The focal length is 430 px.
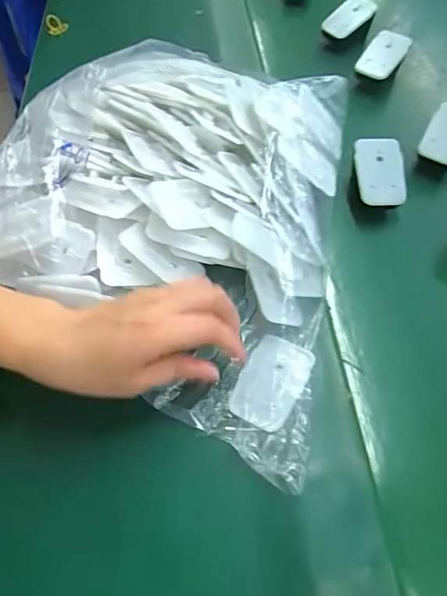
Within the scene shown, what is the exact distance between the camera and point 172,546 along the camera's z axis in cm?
27.6

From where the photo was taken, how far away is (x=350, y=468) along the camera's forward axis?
29.7 cm

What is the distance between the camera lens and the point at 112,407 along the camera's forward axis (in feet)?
1.02

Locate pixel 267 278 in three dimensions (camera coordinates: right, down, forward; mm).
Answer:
(35, -16, 343)

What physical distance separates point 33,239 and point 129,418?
0.504 feet

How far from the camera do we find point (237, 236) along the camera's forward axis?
0.35 metres

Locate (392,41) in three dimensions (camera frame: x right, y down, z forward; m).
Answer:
(0.181, -0.275, 0.466)

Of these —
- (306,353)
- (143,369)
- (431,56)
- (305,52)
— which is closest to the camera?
(143,369)

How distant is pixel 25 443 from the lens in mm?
295

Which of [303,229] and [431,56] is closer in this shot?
[303,229]

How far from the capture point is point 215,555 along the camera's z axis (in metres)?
0.28

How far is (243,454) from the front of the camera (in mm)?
291

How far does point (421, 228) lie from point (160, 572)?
13.83 inches

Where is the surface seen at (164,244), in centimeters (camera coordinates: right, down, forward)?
(-4.6, -4.2, 34.2)

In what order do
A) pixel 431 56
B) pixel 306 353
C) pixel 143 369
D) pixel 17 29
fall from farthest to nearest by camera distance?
pixel 17 29 → pixel 431 56 → pixel 306 353 → pixel 143 369

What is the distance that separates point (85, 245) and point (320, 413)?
0.704ft

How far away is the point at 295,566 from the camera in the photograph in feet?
0.88

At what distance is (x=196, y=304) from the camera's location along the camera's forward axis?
0.28m

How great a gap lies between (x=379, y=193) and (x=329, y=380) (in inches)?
7.04

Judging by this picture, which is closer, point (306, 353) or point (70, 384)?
point (70, 384)

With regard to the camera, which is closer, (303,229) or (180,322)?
(180,322)

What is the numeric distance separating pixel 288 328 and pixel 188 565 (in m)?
0.17

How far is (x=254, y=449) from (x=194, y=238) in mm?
164
